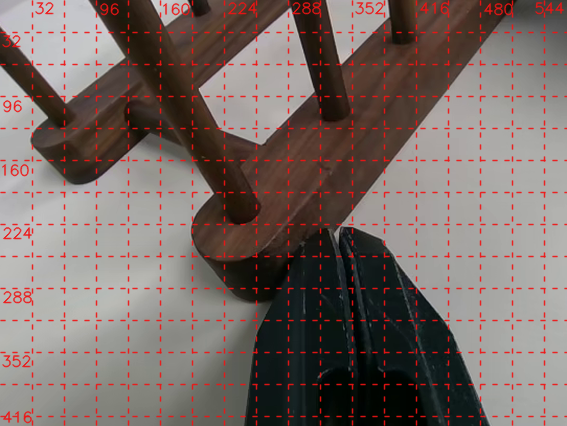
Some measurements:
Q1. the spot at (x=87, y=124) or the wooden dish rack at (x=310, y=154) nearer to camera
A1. Going with the wooden dish rack at (x=310, y=154).

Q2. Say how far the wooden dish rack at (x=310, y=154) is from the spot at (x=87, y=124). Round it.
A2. roughly 0.09 m

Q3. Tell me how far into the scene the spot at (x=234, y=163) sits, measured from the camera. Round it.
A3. Looks like 0.09 m.

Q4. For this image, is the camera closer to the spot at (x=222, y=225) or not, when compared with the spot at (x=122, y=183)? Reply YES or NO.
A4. YES

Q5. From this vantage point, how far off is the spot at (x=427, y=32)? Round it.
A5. It's roughly 0.12 m from the lens.

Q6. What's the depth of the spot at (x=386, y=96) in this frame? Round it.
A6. That's 0.11 m.

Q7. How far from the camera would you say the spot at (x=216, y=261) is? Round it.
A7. 0.09 m, roughly.

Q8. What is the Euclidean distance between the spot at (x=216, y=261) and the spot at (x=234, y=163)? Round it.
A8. About 0.02 m apart.

